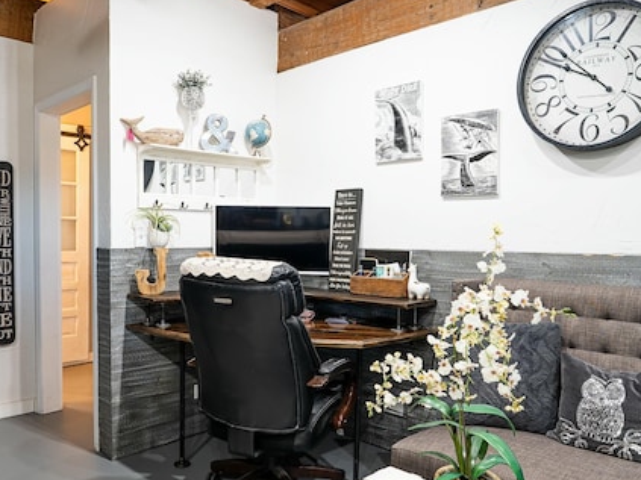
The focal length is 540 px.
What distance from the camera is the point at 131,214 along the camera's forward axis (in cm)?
319

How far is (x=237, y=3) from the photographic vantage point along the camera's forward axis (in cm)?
376

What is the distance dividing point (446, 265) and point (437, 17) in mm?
1423

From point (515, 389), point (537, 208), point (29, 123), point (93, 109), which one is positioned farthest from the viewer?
point (29, 123)

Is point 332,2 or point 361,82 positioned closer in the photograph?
point 361,82

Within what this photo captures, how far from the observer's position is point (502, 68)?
2.88 m

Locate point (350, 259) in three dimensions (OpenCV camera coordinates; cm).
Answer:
(19, 13, 344)

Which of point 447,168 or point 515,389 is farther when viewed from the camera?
point 447,168

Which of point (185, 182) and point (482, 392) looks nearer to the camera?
point (482, 392)

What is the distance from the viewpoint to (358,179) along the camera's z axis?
138 inches

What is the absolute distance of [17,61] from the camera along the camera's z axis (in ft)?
12.7

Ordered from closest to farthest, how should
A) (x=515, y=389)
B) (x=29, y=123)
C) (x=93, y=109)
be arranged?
1. (x=515, y=389)
2. (x=93, y=109)
3. (x=29, y=123)

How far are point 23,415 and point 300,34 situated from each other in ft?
11.1

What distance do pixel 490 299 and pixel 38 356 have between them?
3564 millimetres

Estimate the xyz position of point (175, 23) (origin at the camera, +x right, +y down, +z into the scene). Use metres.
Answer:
(-0.92, -1.36, 3.41)

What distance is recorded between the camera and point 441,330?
4.90 ft

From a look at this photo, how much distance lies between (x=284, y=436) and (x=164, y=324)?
1178mm

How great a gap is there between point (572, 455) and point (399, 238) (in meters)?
1.57

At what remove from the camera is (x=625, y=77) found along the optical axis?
246 cm

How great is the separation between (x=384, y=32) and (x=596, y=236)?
1.77 metres

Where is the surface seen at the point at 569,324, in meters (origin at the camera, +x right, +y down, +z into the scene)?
(1.11, 0.38, 2.43)

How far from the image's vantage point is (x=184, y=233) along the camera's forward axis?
3.46m

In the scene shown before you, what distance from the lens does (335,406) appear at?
2.44m
